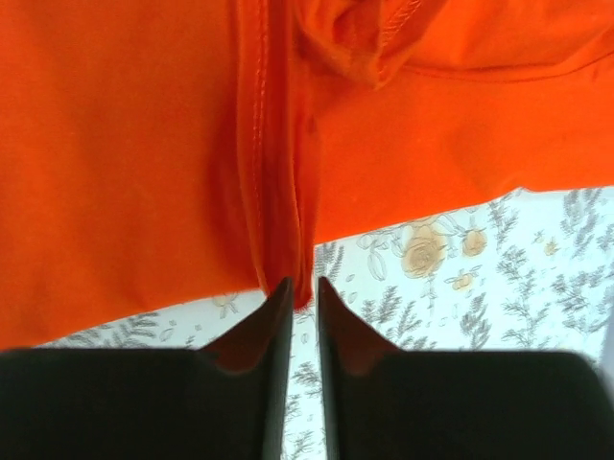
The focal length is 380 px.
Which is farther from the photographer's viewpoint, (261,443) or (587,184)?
(587,184)

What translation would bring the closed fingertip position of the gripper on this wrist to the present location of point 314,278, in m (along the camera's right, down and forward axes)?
(0.005, 0.006, 0.065)

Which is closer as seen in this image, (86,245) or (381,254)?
(86,245)

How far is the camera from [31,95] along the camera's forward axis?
0.143m

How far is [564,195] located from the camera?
0.838ft

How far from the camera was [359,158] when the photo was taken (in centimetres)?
19.1

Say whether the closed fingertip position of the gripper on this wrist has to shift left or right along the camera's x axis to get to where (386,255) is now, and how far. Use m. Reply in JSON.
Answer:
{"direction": "right", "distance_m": 0.048}

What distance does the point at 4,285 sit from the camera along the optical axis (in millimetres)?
161

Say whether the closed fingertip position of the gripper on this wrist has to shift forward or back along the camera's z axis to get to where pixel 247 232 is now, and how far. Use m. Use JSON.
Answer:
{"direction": "forward", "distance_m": 0.023}

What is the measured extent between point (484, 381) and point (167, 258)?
6.42 inches

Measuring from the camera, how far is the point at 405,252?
9.00 inches

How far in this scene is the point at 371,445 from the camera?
45mm

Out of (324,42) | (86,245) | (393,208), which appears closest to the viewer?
(324,42)

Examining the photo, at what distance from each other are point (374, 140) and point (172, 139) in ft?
0.318

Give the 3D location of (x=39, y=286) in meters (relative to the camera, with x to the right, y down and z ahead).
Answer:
(-0.118, 0.023, 0.164)

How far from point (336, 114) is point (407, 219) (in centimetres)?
7.3

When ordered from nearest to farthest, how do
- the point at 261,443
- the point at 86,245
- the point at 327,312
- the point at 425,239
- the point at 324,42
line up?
the point at 261,443 < the point at 327,312 < the point at 324,42 < the point at 86,245 < the point at 425,239

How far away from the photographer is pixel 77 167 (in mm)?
155

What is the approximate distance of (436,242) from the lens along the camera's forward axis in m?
0.234

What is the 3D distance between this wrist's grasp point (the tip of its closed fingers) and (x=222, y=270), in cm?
5.0

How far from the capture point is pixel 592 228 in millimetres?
274

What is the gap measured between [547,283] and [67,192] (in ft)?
1.009

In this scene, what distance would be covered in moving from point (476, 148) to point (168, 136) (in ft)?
0.530

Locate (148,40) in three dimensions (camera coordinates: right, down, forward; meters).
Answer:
(-0.062, -0.075, 0.144)

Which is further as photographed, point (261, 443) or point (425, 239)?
point (425, 239)

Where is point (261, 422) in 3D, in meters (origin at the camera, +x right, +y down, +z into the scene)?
(-0.008, 0.031, 0.061)

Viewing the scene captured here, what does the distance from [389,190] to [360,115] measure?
0.142ft
